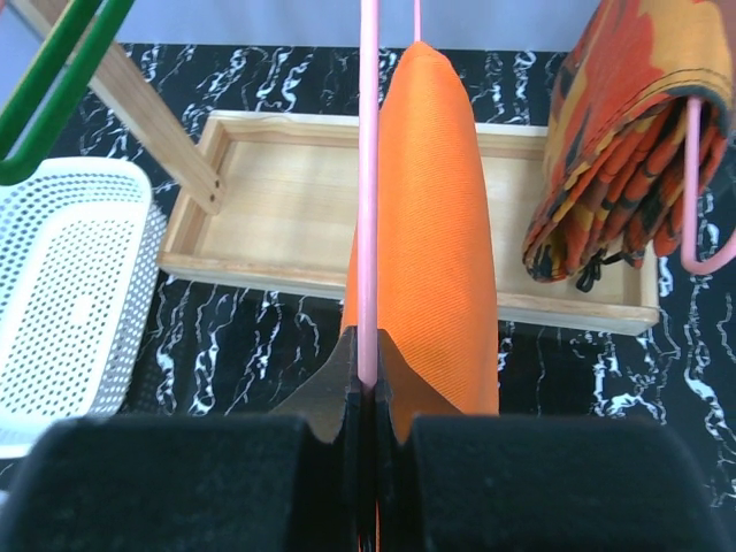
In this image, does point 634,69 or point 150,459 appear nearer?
point 150,459

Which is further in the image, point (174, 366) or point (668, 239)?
point (174, 366)

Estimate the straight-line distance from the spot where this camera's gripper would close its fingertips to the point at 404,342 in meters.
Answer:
0.028

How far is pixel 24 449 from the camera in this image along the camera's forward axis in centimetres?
44.4

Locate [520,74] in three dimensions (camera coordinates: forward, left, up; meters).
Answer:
(0.645, -0.213, 0.298)

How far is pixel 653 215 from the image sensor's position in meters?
0.287

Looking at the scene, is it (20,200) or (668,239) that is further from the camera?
(20,200)

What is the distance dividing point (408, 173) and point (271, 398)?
1.266 ft

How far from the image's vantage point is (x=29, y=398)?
0.550 m

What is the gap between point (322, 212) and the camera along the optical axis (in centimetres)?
59.5

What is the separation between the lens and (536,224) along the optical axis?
1.147 feet

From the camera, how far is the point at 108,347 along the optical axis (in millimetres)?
472

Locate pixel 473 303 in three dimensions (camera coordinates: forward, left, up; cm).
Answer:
(19.3, -4.3, -0.9)

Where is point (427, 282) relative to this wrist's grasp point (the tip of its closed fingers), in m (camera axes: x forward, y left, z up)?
(0.035, -0.024, 0.019)

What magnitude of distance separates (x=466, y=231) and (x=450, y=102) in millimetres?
74

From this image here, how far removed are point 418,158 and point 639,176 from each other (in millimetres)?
153

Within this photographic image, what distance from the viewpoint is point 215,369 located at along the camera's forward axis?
1.767 feet

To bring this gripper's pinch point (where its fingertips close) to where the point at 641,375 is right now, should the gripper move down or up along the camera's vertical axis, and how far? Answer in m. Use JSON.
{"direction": "down", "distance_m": 0.081}

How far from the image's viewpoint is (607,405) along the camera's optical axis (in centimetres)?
46.9

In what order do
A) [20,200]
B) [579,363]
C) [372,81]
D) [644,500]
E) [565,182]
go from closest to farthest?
1. [644,500]
2. [372,81]
3. [565,182]
4. [579,363]
5. [20,200]

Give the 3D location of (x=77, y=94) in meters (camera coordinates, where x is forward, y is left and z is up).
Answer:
(0.247, 0.163, 0.103)

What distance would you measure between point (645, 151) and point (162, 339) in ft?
1.773

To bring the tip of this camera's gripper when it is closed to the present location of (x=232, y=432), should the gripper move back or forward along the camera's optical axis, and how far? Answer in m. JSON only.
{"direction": "back", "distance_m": 0.116}

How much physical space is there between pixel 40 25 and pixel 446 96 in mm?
336

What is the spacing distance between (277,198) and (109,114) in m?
0.351

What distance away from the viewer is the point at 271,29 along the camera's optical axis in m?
0.703

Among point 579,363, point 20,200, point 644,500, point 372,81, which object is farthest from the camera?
point 20,200
